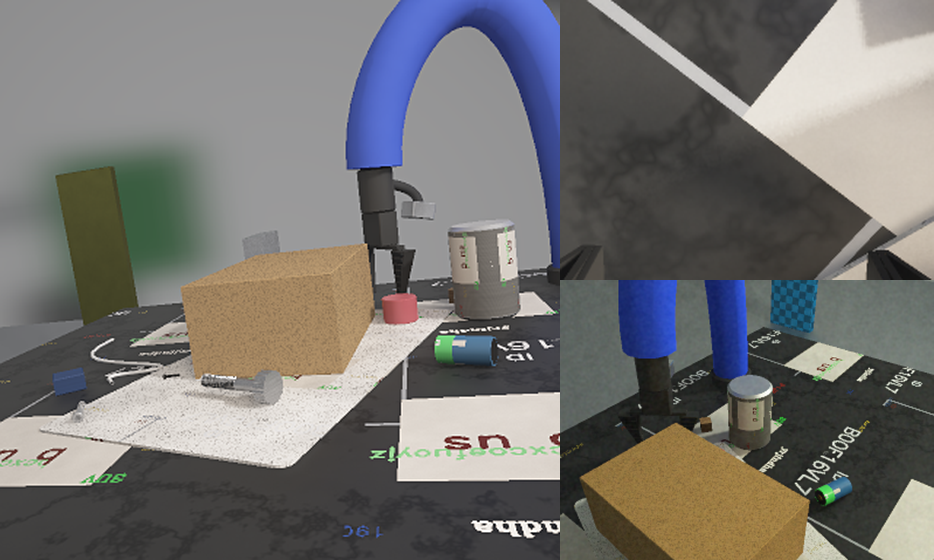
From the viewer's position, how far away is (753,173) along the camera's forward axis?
0.400 feet

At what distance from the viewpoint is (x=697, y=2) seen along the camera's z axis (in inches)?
4.24

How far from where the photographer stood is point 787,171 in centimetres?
12.2

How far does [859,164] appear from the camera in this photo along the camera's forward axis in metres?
0.12

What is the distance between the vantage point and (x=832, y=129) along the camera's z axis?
0.387 feet

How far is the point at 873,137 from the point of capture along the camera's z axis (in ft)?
0.39

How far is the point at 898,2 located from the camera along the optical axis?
0.354ft

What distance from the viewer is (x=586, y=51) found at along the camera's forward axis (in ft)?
0.37

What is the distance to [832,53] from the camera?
112mm
